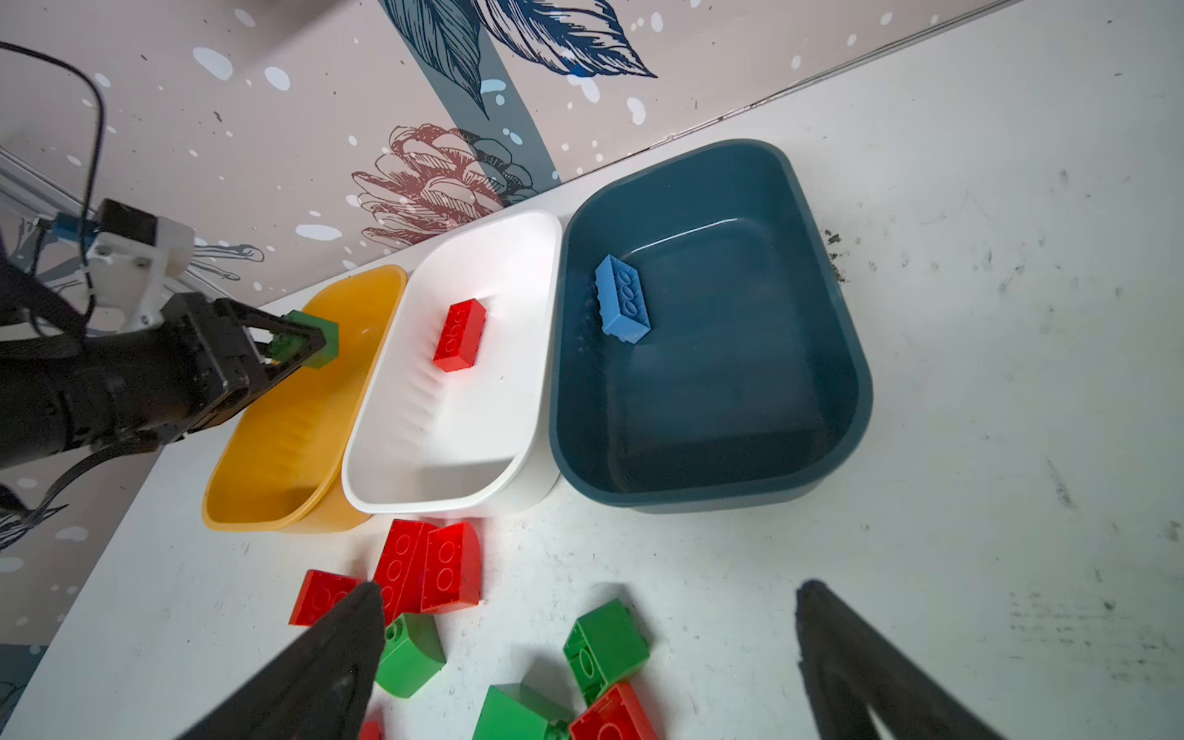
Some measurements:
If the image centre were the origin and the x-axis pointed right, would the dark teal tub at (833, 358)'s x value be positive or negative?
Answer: positive
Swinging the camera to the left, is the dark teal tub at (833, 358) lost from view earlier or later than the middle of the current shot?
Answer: earlier
